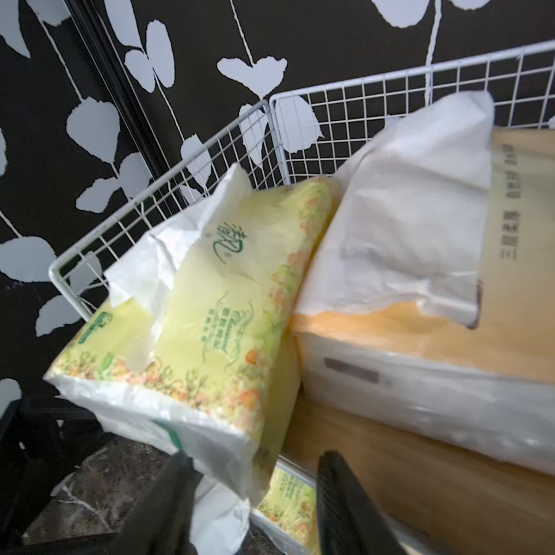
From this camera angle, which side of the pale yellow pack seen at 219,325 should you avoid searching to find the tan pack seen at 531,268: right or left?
left
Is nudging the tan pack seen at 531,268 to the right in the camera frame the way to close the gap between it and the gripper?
no
